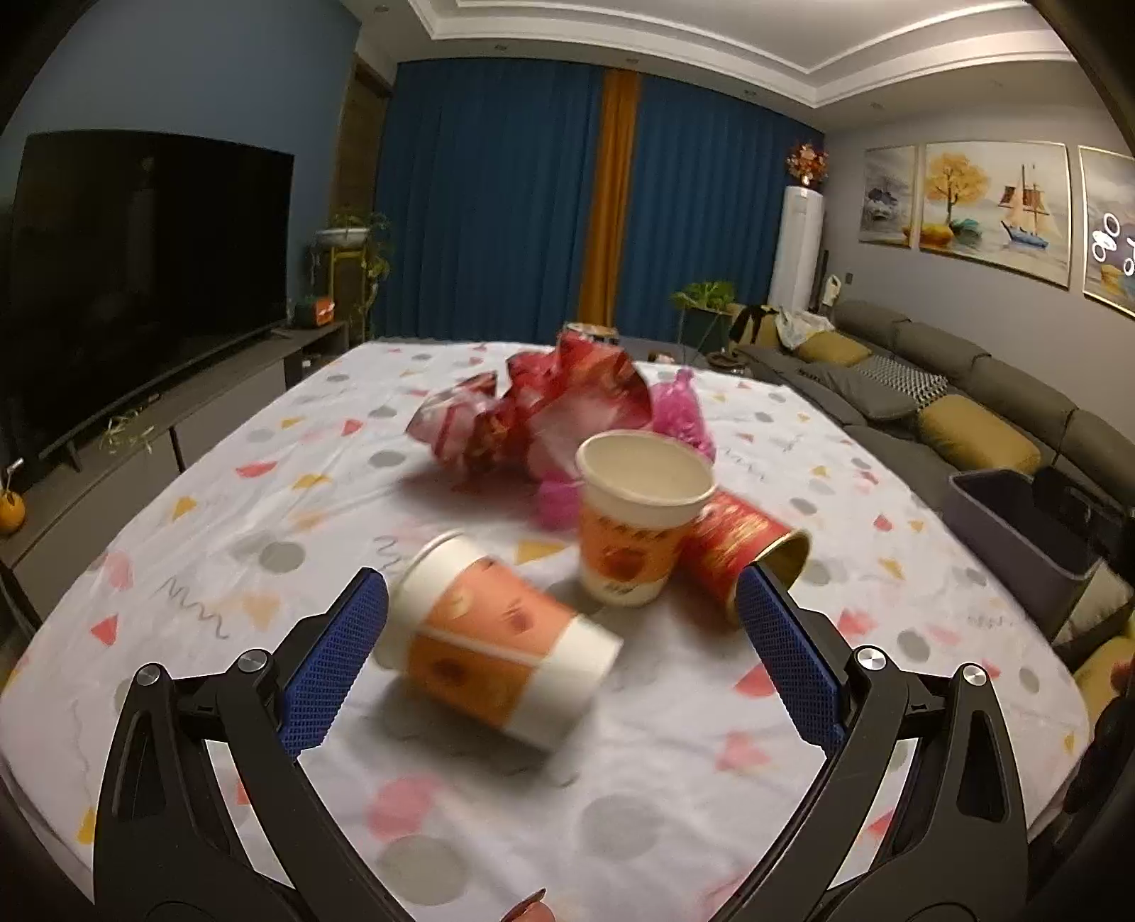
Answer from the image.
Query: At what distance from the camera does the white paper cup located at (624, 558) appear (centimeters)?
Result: 21.1 cm
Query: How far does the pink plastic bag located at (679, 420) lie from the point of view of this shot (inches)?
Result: 14.3 in
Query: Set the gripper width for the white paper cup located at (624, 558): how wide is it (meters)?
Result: 0.058 m
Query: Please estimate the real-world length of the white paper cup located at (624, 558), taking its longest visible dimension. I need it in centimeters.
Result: 9.6 cm
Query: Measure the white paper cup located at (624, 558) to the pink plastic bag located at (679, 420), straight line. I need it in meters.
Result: 0.186 m
